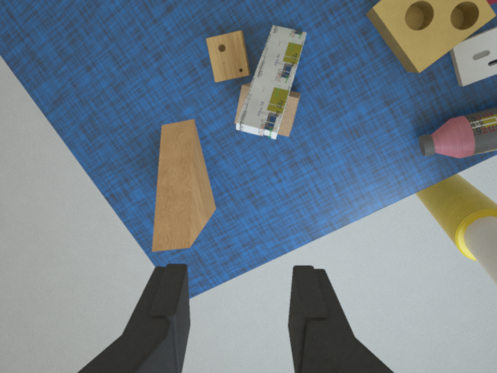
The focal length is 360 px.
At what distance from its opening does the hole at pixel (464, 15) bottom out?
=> 2 inches
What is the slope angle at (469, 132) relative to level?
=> 24 degrees
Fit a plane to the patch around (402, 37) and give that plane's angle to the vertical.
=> 90 degrees
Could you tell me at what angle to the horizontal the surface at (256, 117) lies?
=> 50 degrees
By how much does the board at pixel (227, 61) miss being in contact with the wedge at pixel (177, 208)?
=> 3 inches
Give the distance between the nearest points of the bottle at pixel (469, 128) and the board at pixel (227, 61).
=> 10 inches
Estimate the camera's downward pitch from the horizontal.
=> 69 degrees
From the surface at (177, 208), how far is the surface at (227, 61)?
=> 9 inches
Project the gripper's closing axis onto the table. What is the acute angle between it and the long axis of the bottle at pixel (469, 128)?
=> 18 degrees
